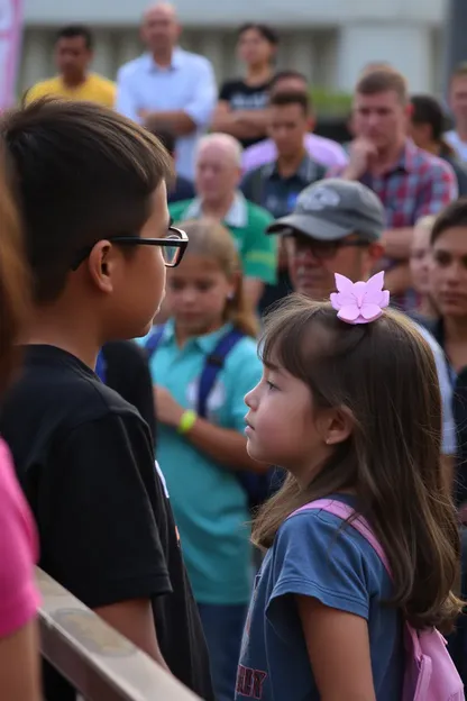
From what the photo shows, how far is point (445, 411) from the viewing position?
290 inches

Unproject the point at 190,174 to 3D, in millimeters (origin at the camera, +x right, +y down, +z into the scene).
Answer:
(-317, -1288, 19578)

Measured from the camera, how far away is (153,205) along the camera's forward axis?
443 cm

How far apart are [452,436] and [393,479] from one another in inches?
107

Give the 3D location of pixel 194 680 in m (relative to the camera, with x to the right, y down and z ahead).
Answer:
(-0.06, 0.52, 4.24)

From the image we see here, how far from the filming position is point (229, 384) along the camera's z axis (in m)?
9.12

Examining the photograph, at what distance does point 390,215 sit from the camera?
44.3ft

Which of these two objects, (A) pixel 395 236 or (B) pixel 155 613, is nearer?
(B) pixel 155 613

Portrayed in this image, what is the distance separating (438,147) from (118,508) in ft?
44.0

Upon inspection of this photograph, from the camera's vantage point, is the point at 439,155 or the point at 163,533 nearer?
the point at 163,533

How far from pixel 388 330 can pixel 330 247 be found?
3.95m

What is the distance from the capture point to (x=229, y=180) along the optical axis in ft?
47.2

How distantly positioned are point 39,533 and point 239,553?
5.23 m

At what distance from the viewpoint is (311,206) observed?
8.98 m

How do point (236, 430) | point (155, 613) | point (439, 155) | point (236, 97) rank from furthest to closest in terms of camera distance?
point (236, 97)
point (439, 155)
point (236, 430)
point (155, 613)

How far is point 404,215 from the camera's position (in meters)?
13.4

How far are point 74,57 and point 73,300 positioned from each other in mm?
16611

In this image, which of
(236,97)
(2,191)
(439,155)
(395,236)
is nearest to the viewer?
(2,191)

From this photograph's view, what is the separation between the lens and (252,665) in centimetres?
475

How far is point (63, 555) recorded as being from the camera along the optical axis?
388cm

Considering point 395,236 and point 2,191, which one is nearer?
point 2,191

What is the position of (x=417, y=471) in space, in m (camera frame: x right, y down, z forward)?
(0.33, 0.22, 4.81)

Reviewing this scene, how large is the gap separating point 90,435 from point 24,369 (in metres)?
0.29
